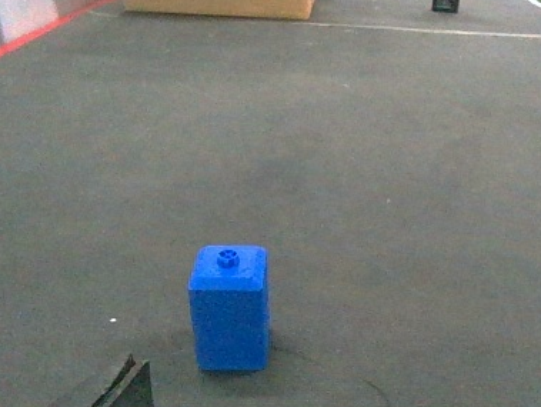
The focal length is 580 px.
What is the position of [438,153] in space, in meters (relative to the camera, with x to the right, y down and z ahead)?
(0.214, -0.064, 0.716)

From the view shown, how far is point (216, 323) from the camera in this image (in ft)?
1.200

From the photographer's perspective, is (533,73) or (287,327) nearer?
(287,327)

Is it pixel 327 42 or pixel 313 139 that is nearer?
pixel 313 139

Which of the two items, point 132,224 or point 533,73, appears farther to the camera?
point 533,73

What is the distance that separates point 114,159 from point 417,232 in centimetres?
37.0

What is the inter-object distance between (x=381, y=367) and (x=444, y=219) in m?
0.228

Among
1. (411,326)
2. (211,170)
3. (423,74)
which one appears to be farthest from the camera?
(423,74)

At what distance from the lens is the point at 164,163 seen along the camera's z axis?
69.2 cm

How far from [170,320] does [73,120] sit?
47.4 cm

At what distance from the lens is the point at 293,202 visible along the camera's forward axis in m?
0.601

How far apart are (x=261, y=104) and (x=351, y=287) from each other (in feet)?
1.558

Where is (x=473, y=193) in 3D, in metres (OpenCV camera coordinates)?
(0.223, -0.011, 0.614)

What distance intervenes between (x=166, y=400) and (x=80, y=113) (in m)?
0.575

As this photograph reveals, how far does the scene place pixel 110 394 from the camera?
0.090 m

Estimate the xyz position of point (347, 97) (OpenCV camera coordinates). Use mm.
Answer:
(123, -167, 912)

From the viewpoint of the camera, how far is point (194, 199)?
2.007 ft

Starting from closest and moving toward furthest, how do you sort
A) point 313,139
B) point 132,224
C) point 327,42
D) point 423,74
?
point 132,224, point 313,139, point 423,74, point 327,42

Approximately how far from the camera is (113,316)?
1.456ft

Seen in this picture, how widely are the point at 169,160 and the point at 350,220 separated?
248mm

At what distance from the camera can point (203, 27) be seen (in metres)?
1.352

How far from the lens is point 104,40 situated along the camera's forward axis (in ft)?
4.050

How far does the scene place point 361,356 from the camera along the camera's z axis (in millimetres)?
393
